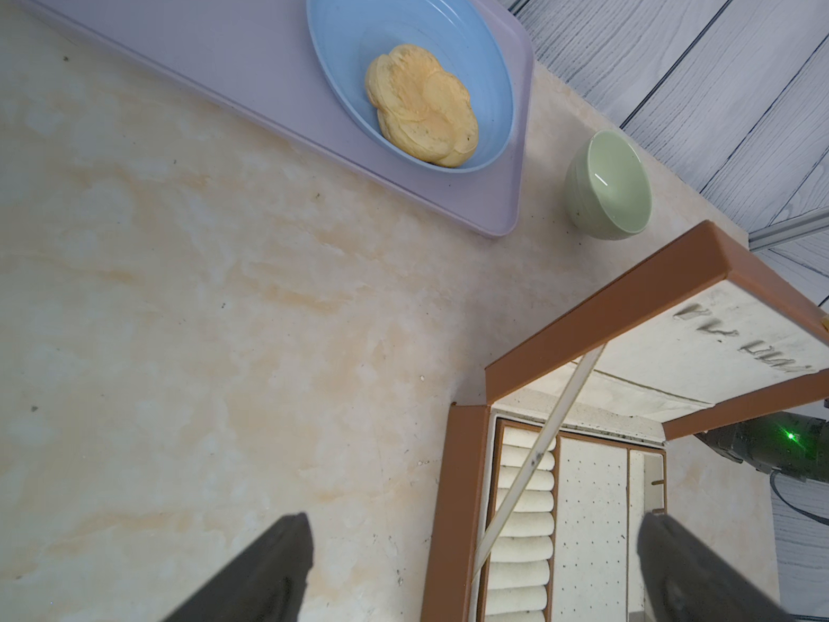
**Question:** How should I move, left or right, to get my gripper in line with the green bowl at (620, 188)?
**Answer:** Right.

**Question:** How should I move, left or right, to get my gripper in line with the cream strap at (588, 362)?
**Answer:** Right.

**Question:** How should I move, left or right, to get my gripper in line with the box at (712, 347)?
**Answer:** Right.

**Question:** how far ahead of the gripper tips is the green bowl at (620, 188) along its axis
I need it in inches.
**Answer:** 15.3 in.

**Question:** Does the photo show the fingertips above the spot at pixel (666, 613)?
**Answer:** Yes.

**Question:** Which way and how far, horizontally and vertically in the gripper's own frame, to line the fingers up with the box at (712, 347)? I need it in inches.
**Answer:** Right: 6.0 in / down: 1.0 in.

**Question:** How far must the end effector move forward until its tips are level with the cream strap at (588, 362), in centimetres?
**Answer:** 9.8 cm.

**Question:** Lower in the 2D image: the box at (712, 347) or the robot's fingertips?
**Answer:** The robot's fingertips.

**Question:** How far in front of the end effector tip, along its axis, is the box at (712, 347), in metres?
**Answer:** 0.125 m.

